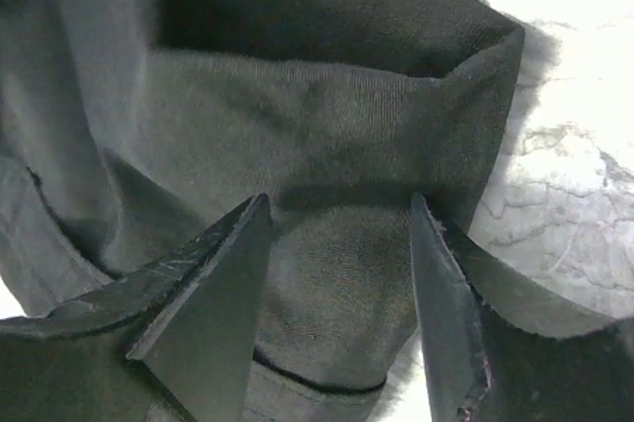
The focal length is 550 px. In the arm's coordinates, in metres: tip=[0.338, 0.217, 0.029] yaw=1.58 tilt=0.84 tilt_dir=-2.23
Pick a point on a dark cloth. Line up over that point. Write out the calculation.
Dark cloth: pixel (196, 78)
Where the gripper would land: (342, 208)
Gap right in the image ≈ -0.037 m
Gap up in the image ≈ 0.033 m
Image right, in the arm's axes = (cos(yaw), sin(yaw)) = (cos(1.58), sin(1.58)) = (-0.009, 1.000)
Image up, in the arm's axes = (-sin(yaw), cos(yaw)) = (-1.000, -0.009)
Move = gap right * image right + gap up * image up = -0.037 * (-0.009, 1.000) + 0.033 * (-1.000, -0.009) = (-0.033, -0.037) m
Target = tip + move = (0.338, 0.217) + (-0.033, -0.037) = (0.305, 0.180) m
Distance to move = sqrt((-0.033)^2 + (-0.037)^2) = 0.050 m
Lined up to begin with (within 0.02 m)? 0.050 >= 0.02, so no
